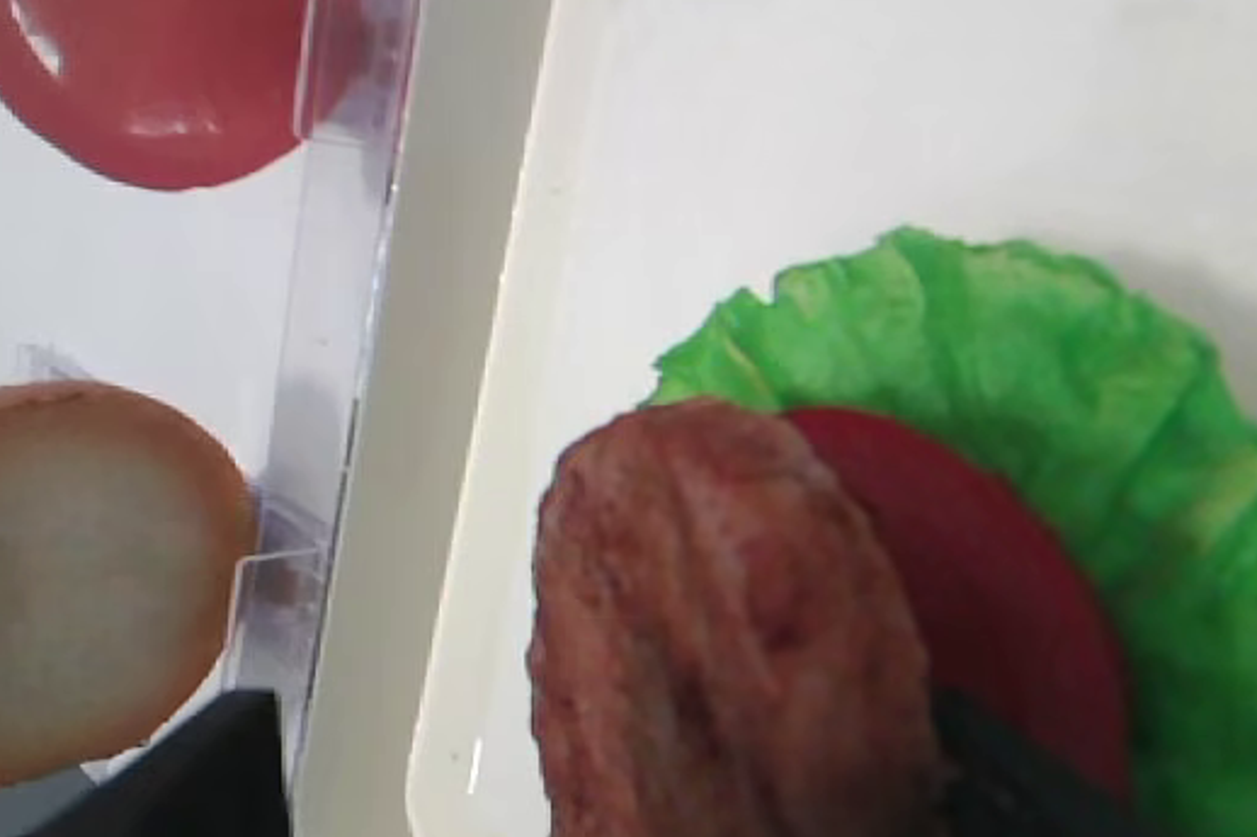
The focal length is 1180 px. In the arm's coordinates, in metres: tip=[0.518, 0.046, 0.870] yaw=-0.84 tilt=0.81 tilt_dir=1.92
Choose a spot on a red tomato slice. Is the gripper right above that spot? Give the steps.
Red tomato slice: pixel (156, 81)
Going straight down, the gripper lands at: (591, 763)
Gap right in the picture ≈ -0.135 m
Gap up in the picture ≈ 0.095 m
Picture right, in the arm's axes = (cos(yaw), sin(yaw)) = (cos(-0.84), sin(-0.84)) = (0.667, -0.745)
Picture up, in the arm's axes = (-sin(yaw), cos(yaw)) = (0.745, 0.667)
Move = gap right × picture right + gap up × picture up = -0.135 × (0.667, -0.745) + 0.095 × (0.745, 0.667) = (-0.019, 0.164) m
Goal = tip + move = (0.518, 0.046) + (-0.019, 0.164) = (0.499, 0.210) m
Distance to move = √((-0.019)² + 0.164²) = 0.165 m
Lined up (within 0.02 m)? 0.165 ≥ 0.02, so no
